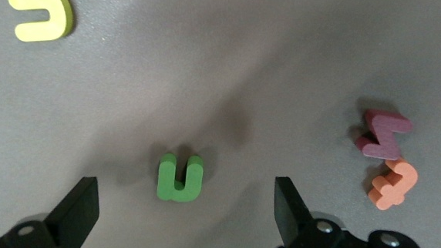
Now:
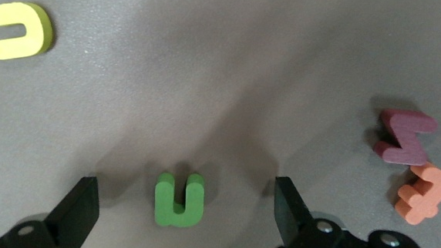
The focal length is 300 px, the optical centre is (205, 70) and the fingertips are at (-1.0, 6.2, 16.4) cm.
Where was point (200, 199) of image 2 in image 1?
[198, 178]
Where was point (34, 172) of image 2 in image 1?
[47, 145]
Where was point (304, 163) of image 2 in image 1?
[292, 152]
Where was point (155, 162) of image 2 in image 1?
[160, 143]
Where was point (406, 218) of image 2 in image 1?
[377, 204]
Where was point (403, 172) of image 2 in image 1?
[378, 165]
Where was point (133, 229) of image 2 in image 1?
[136, 201]
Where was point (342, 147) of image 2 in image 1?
[328, 140]
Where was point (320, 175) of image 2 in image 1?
[306, 163]
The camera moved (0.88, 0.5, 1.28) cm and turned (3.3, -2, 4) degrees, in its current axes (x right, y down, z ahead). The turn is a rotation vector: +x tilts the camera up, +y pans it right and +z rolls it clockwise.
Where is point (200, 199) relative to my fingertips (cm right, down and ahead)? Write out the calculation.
Same point in image 1: (198, 178)
Lens distortion: small
With the camera's turn undone = (198, 178) rotated by (-3.3, 2, -4) degrees = (217, 198)
Parallax in x = 217 - 200 = 17 px
Pixels from centre = 217 - 205 = 12 px
Depth = (focal length × move right - pixels from centre × move ahead) / parallax = (300 × 0.88 - 12 × 1.28) / 17 = (264 - 15.36) / 17 = 248.64 / 17 = 14.6 cm
Right of the camera = (x - centre x) × depth / focal length = (200 - 205) × 14.6 / 300 = -0.2 cm
Down from the camera = (y - centre y) × depth / focal length = (199 - 70) × 14.6 / 300 = 6.3 cm
From the fingertips = (right, down, depth) - fingertips = (-0.2, 6.3, 14.6) - (-1.0, 6.2, 16.4) = (0.8, 0.1, -1.8) cm
Between the fingers? yes
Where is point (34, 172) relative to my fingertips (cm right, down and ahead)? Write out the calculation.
Same point in image 1: (47, 145)
Lens distortion: small
With the camera's turn undone = (47, 145) rotated by (-3.3, 2, -4) degrees = (64, 173)
Parallax in x = 64 - 34 = 30 px
Pixels from centre = 64 - 205 = -141 px
Depth = (focal length × move right - pixels from centre × move ahead) / parallax = (300 × 0.88 - (-141) × 1.28) / 30 = (264 - (-180.48)) / 30 = 444.48 / 30 = 14.8 cm
Right of the camera ≈ -8.6 cm
Down from the camera ≈ 5.1 cm
From the fingertips = (right, down, depth) - fingertips = (-8.6, 5.1, 14.8) - (-1.0, 6.2, 16.4) = (-7.6, -1.1, -1.6) cm
Between the fingers? no
